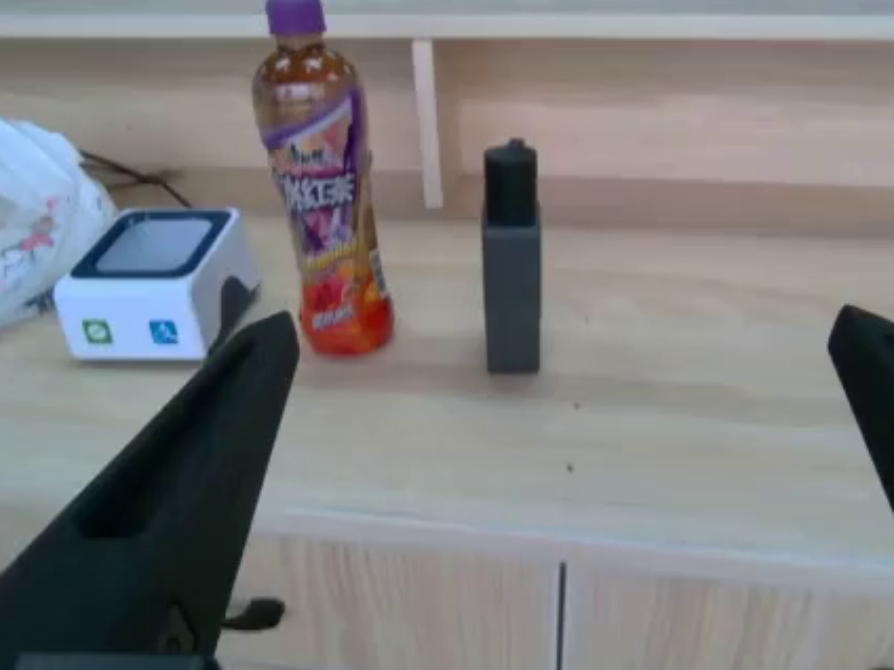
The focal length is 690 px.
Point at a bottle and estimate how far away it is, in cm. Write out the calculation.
Position in the image: (306, 85)
Edge pixels: (277, 182), (369, 169)
Size in pixels = sqrt((369 - 277)^2 + (182 - 169)^2) = 93 px
Physical size ≈ 5.3 cm
Distance from the camera = focal length * physical size / size in pixels = 690 * 5.3 / 93 = 39.3 cm
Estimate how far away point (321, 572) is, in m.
0.381
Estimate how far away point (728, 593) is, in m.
0.354
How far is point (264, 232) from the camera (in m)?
0.656
